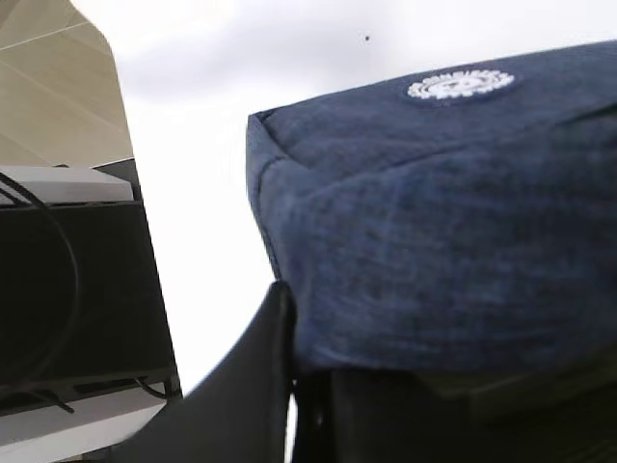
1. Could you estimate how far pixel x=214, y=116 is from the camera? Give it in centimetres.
around 31.2 centimetres
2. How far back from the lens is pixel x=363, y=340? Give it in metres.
around 0.078 metres
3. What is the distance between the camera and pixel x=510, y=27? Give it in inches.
around 11.6 inches
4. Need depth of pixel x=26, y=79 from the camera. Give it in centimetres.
around 113.9 centimetres
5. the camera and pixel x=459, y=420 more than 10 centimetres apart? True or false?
false
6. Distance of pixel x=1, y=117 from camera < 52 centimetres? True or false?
false
